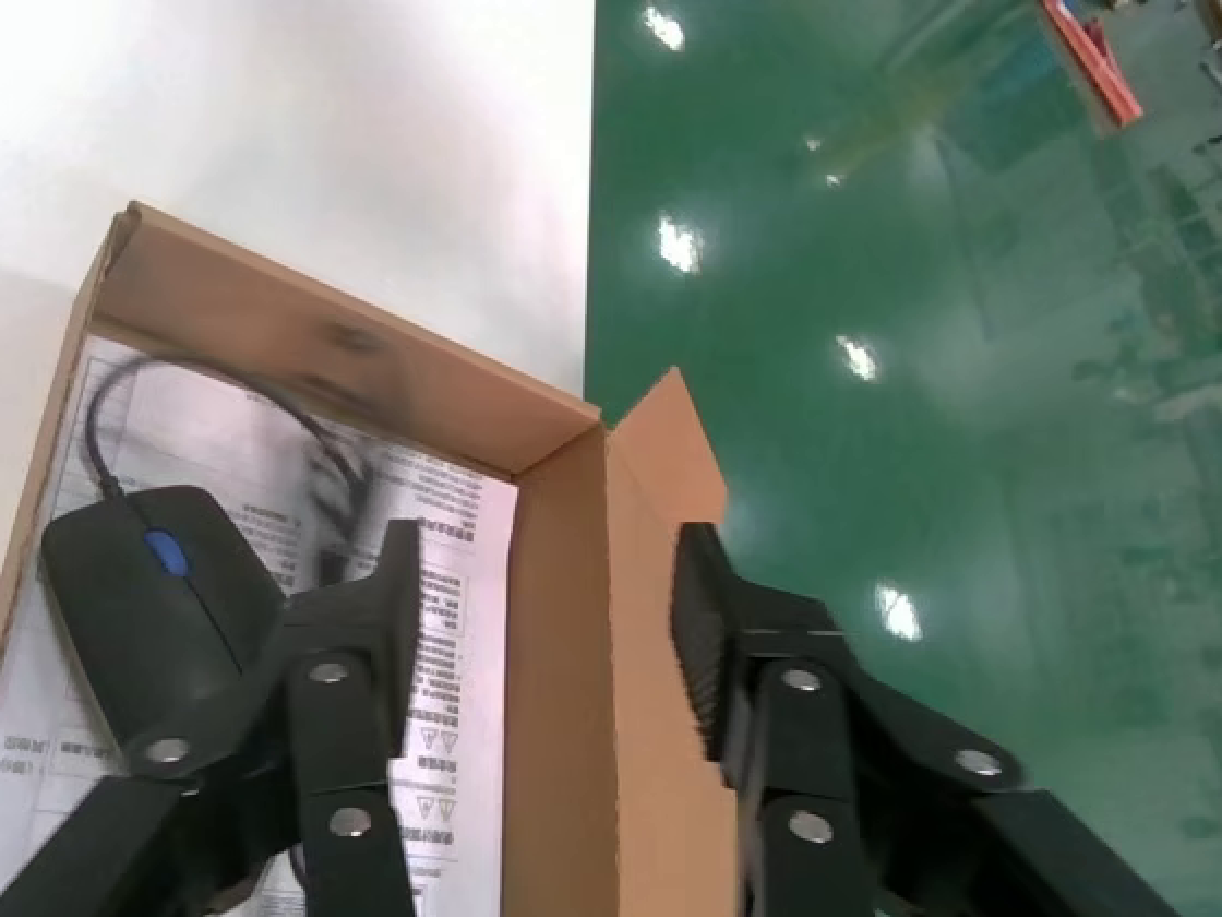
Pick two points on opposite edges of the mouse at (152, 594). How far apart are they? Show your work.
Real span ≈ 5.8 cm
Opposite edges: (68, 658), (239, 530)
Span in pixels = sqrt((239 - 68)^2 + (658 - 530)^2) = 214 px
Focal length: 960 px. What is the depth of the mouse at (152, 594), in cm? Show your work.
Distance from the camera = focal length * real span / span in pixels = 960 * 5.8 / 214 = 26.0 cm
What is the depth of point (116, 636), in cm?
24.6
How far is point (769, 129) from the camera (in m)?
2.217
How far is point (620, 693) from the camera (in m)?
0.296
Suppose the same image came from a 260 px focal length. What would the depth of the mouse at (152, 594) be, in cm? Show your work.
Distance from the camera = focal length * real span / span in pixels = 260 * 5.8 / 214 = 7.0 cm
